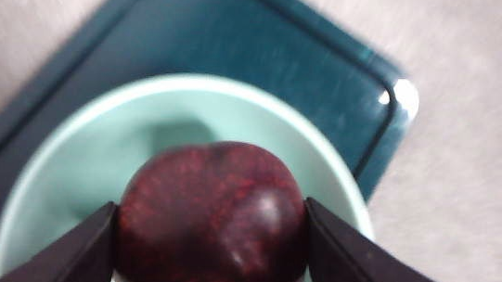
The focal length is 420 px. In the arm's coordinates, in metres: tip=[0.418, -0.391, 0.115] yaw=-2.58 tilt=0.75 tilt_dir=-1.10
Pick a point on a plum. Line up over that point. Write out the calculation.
Plum: at (212, 245)
Going straight down, the gripper lands at: (215, 212)
Offset right in the picture ≈ -0.002 m
Offset up in the picture ≈ -0.011 m
Picture right, in the arm's axes = (cos(yaw), sin(yaw)) = (cos(-2.58), sin(-2.58)) = (-0.846, -0.533)
Picture up, in the arm's axes = (-sin(yaw), cos(yaw)) = (0.533, -0.846)
Move = offset right × picture right + offset up × picture up = -0.002 × (-0.846, -0.533) + (-0.011) × (0.533, -0.846) = (-0.004, 0.010) m
Goal = tip + move = (0.418, -0.391) + (-0.004, 0.010) = (0.414, -0.381) m
Length of the move = √((-0.004)² + 0.010²) = 0.011 m
Lined up already (within 0.02 m)? 0.011 < 0.02, so yes
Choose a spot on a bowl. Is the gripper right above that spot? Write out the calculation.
Bowl: at (94, 147)
Going straight down, the gripper lands at: (215, 212)
Offset right in the picture ≈ -0.043 m
Offset up in the picture ≈ 0.028 m
Picture right, in the arm's axes = (cos(yaw), sin(yaw)) = (cos(-2.58), sin(-2.58)) = (-0.846, -0.533)
Picture up, in the arm's axes = (-sin(yaw), cos(yaw)) = (0.533, -0.846)
Move = offset right × picture right + offset up × picture up = -0.043 × (-0.846, -0.533) + 0.028 × (0.533, -0.846) = (0.051, -0.001) m
Goal = tip + move = (0.418, -0.391) + (0.051, -0.001) = (0.469, -0.392) m
Length of the move = √(0.051² + (-0.001)²) = 0.051 m
Lined up (within 0.02 m)? 0.051 ≥ 0.02, so no
